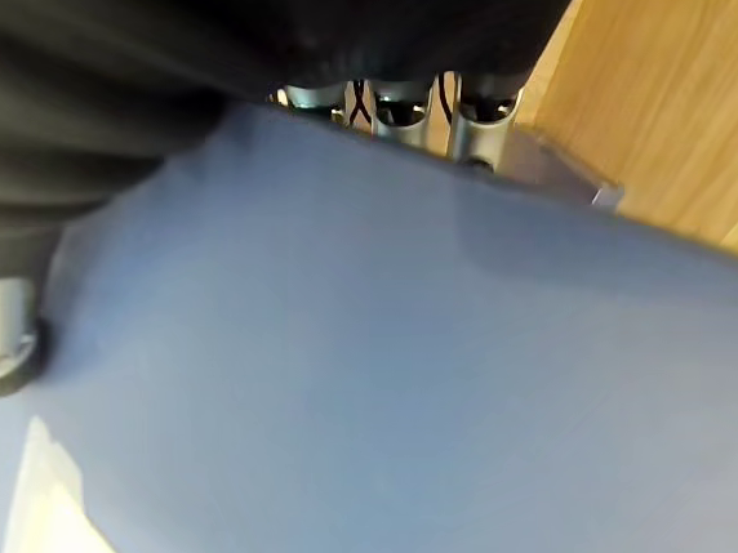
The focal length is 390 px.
[request] what is distance of point <69, 169> to the camera
Roughly is fine.
[reply] 0.06 m
[request] With point <679, 319> as zero, what's the depth of point <570, 90>? Roughly is fine.
[reply] 0.51 m
[request] Estimate, in the real 3D scene, the distance from point <570, 90> to point <724, 62>. Roughly is fine.
[reply] 0.20 m
